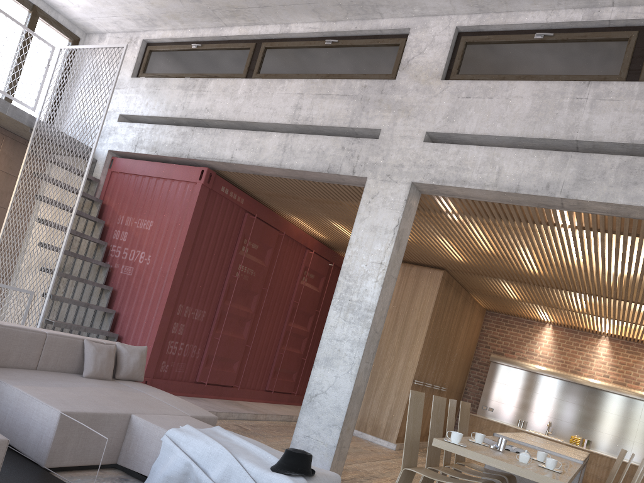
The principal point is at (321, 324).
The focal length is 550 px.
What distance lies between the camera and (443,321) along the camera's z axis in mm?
10210

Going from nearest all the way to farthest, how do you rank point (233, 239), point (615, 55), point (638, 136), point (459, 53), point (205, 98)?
point (638, 136) → point (615, 55) → point (459, 53) → point (205, 98) → point (233, 239)

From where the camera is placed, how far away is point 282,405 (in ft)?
33.1

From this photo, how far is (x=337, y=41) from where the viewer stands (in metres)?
6.60

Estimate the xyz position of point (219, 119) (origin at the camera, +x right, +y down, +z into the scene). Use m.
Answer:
(-1.34, -2.69, 7.21)

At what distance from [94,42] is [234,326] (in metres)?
5.04

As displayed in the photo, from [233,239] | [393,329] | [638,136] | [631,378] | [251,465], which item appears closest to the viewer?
[251,465]

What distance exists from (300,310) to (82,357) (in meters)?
5.39

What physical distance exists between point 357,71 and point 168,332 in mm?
4066

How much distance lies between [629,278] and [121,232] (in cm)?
689

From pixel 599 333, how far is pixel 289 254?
709cm

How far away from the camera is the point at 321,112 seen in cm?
647

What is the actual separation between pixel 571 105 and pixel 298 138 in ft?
9.77

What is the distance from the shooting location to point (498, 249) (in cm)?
746

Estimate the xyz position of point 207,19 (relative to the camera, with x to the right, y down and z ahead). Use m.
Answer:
(-1.54, -4.09, 7.39)

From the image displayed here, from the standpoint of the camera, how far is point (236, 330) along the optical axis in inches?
340

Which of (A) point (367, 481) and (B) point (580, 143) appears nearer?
(B) point (580, 143)

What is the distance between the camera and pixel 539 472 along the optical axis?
4094 millimetres

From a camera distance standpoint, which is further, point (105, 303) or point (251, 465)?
point (105, 303)

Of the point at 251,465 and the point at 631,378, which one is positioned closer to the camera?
the point at 251,465

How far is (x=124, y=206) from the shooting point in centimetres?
794

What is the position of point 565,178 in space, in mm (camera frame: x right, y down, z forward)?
(2238, -1347, 5078)

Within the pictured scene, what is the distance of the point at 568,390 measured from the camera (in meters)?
11.6
